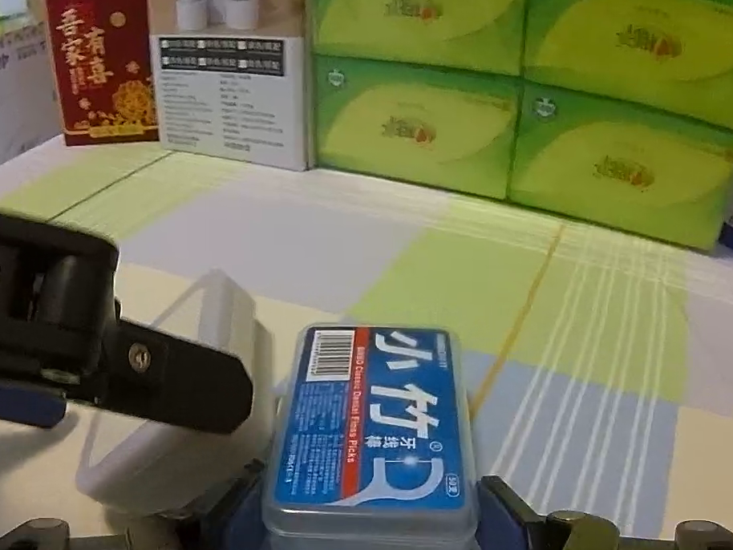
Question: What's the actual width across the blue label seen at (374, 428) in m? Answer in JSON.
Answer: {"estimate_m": 0.047}

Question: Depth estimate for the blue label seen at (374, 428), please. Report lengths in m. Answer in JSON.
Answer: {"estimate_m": 0.161}

